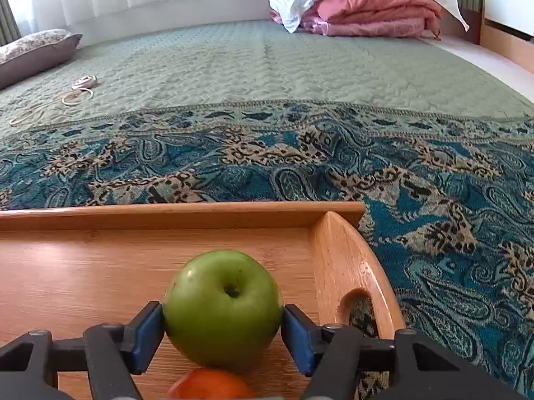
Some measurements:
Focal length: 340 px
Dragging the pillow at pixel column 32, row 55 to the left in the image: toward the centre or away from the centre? away from the centre
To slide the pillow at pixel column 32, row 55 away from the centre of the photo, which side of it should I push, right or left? right
